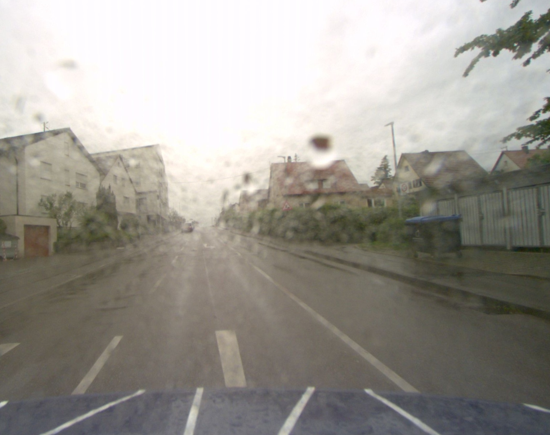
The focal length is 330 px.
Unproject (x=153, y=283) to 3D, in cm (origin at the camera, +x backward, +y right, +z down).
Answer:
(-892, -358, 192)

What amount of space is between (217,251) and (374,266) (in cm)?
907

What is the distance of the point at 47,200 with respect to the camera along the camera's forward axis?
75.0 feet

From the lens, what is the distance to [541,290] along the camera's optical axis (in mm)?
7485

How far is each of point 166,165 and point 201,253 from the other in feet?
190

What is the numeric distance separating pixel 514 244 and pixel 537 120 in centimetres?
392

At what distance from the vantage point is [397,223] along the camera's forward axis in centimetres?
1657

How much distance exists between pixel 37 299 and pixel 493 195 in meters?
13.4

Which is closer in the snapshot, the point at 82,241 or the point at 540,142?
the point at 540,142

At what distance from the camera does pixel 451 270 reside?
33.3 feet

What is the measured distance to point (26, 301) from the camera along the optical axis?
6.74 meters

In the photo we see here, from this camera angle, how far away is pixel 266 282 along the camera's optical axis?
900 cm

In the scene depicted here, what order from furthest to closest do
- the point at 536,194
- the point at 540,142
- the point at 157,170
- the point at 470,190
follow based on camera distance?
the point at 157,170 > the point at 470,190 > the point at 536,194 > the point at 540,142

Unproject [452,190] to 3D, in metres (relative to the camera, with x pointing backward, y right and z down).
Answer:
(-13.22, 5.86, -0.92)

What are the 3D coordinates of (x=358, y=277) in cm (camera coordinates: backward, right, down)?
(-976, 210, 166)

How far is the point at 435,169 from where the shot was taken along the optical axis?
168ft

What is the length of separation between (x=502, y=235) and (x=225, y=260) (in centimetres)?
898

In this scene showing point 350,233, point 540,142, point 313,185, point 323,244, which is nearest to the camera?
point 540,142

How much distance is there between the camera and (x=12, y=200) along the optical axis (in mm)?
20706

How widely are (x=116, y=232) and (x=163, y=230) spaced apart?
90.6 ft

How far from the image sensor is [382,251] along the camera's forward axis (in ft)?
49.2

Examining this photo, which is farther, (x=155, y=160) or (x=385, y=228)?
(x=155, y=160)

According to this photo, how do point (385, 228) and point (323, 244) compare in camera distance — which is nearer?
point (385, 228)
